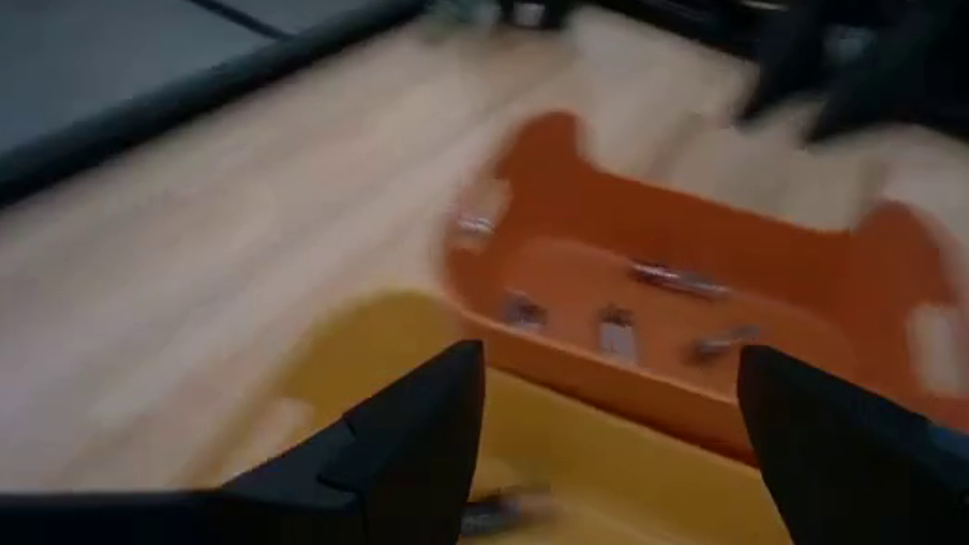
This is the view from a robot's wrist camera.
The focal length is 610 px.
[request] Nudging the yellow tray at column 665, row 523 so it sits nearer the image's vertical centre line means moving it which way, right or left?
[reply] left
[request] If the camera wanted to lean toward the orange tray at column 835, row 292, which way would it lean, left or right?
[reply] right
